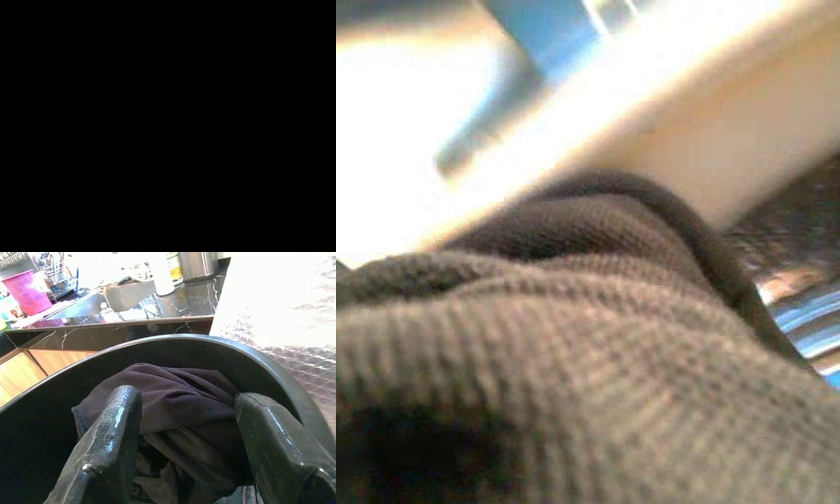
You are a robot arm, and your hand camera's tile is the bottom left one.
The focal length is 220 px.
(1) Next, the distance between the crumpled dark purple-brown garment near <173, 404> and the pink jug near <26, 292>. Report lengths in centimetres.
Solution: 130.3
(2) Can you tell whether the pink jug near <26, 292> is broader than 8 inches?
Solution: no
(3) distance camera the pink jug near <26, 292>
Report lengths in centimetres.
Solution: 111.0
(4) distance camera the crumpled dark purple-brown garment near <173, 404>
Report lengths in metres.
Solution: 0.154
